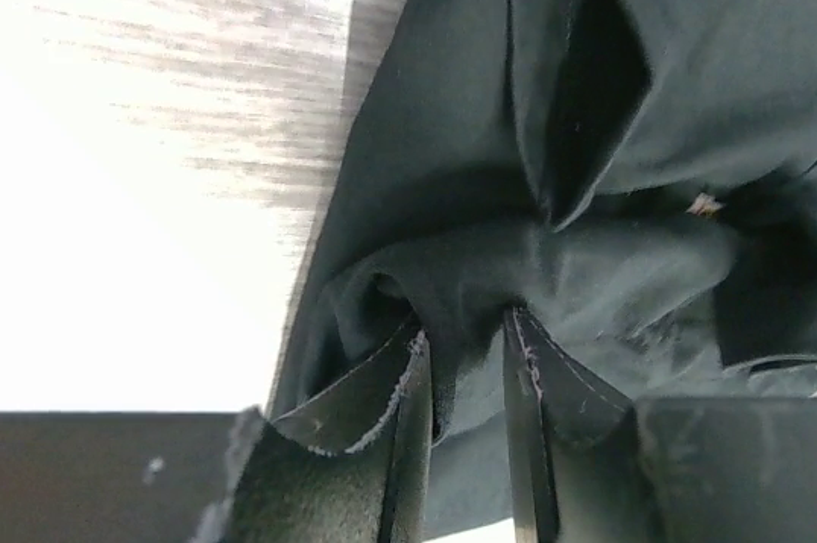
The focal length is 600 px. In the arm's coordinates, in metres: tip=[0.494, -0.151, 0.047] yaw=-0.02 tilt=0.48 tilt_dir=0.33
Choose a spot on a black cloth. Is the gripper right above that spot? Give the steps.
Black cloth: at (667, 52)
Where the gripper would land: (474, 309)
Gap right in the picture: about 0.066 m
Gap up in the picture: about 0.046 m
Picture right, in the arm's axes = (cos(yaw), sin(yaw)) = (cos(-0.02), sin(-0.02)) = (1.000, -0.020)
Picture up, in the arm's axes = (-sin(yaw), cos(yaw)) = (0.020, 1.000)
Move = gap right * picture right + gap up * picture up = 0.066 * (1.000, -0.020) + 0.046 * (0.020, 1.000) = (0.067, 0.045) m
Target = tip + move = (0.494, -0.151) + (0.067, 0.045) = (0.561, -0.106) m
Length of the move = sqrt(0.067^2 + 0.045^2) = 0.081 m
Lined up (within 0.02 m)? 0.081 >= 0.02, so no
